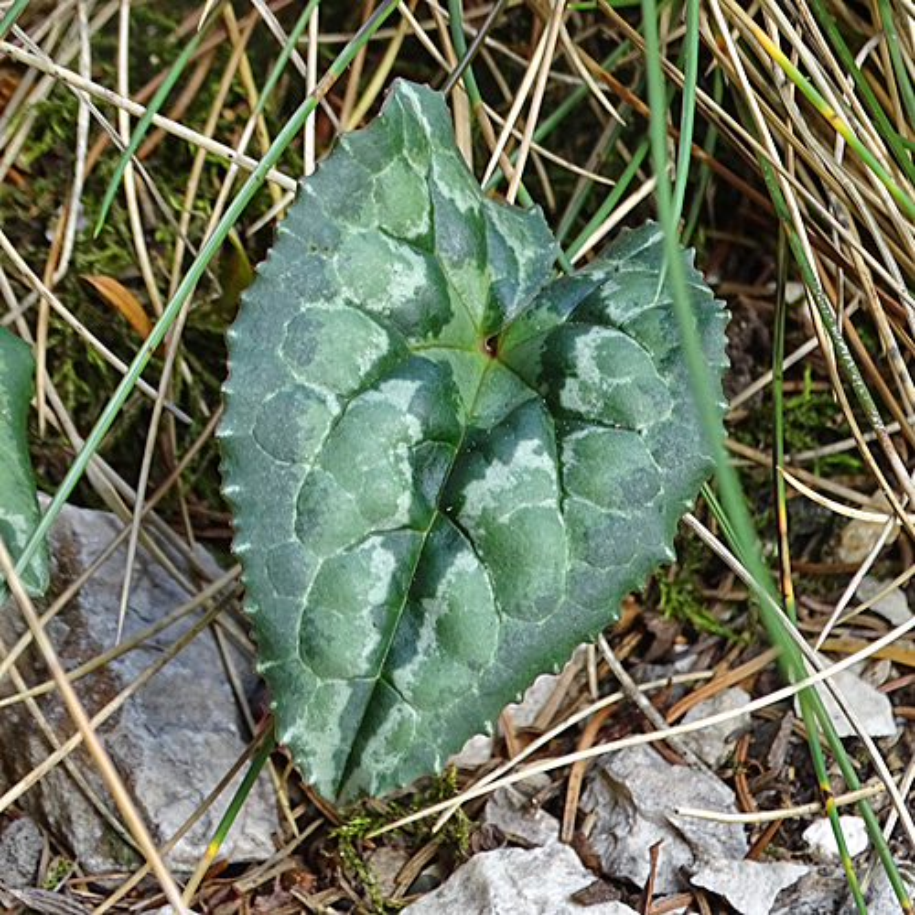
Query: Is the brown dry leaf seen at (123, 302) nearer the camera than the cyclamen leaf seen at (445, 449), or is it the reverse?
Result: The cyclamen leaf
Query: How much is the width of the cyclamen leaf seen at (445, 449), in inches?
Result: 2in
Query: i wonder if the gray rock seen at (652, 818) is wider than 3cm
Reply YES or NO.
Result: NO
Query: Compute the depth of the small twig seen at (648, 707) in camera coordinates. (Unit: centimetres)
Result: 19cm
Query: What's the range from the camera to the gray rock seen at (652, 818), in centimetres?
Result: 18cm
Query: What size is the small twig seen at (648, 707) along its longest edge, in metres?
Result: 0.02m
